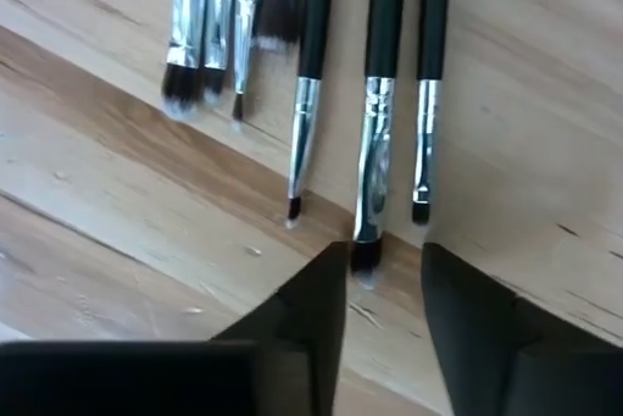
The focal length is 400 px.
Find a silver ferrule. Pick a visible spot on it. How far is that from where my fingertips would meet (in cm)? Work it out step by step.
Where the fingertips would meet: at (389, 269), depth ≈ 11.0 cm
Silver ferrule: at (378, 110), depth ≈ 9.4 cm
Forward = object depth - fingertip depth = 9.4 - 11.0 = -1.6 cm
Right of the fingertips ≈ -0.4 cm
Down from the fingertips ≈ -4.0 cm
Distance = sqrt(forward^2 + right^2 + down^2) = sqrt((-1.6)^2 + (-0.4)^2 + (-4.0)^2) = 4.3 cm
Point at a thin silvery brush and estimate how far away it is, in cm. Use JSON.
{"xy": [188, 99], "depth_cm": 9.9}
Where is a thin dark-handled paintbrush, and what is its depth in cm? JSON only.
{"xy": [387, 3], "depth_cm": 8.8}
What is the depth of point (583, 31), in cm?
9.1
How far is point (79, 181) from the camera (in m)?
0.110
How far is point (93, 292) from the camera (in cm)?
11.9
